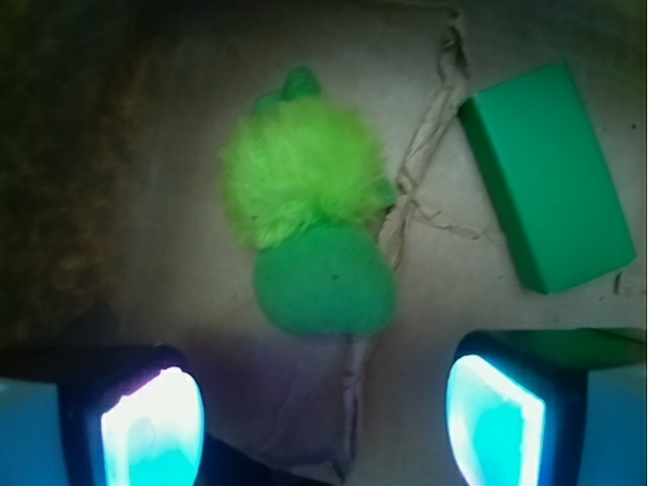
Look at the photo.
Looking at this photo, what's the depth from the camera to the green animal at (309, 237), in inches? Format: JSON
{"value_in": 3.5}
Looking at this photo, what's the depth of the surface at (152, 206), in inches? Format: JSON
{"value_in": 4.7}
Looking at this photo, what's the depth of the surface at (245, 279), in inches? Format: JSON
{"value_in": 4.5}
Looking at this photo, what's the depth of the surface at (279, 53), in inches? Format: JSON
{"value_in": 4.4}
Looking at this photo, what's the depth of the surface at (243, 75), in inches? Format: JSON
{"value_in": 4.5}
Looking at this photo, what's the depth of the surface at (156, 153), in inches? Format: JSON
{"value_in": 4.6}
